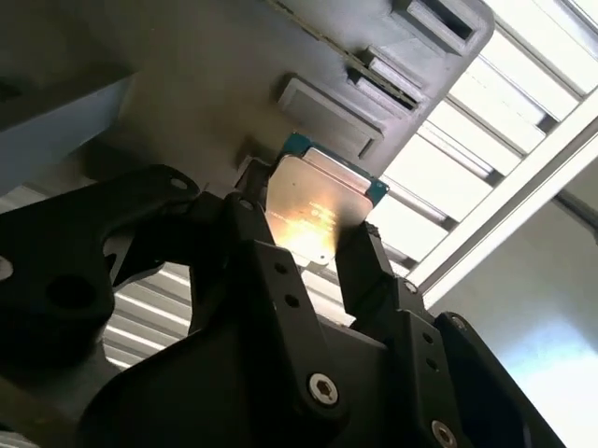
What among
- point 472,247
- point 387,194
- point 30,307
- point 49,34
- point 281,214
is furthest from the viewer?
point 472,247

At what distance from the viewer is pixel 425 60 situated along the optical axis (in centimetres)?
18.5

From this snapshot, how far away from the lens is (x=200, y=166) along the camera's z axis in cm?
21.6

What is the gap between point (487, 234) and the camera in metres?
0.251

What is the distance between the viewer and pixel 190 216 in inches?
4.25

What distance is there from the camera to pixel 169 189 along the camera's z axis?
0.347 feet

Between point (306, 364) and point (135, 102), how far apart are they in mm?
183

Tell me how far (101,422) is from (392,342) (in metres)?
0.067

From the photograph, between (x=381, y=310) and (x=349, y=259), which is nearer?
(x=381, y=310)

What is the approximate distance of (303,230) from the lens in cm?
14.6

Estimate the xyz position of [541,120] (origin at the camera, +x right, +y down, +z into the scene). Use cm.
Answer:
(14.0, -5.9, 21.1)

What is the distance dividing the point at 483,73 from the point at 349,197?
120mm

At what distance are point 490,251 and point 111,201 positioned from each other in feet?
0.808

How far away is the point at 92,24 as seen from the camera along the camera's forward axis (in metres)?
0.178

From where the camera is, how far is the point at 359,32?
0.179 meters

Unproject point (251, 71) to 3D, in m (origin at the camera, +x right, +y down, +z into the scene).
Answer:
(-0.024, -0.078, 0.189)

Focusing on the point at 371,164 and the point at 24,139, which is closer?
the point at 24,139

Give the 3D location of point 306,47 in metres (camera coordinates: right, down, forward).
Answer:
(0.004, -0.088, 0.183)

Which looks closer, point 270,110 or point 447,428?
point 447,428

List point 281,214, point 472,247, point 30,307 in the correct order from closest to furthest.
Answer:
1. point 30,307
2. point 281,214
3. point 472,247

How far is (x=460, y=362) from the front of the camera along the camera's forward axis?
0.332 feet

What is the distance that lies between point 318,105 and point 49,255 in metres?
0.150

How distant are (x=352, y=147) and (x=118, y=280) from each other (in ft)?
0.476
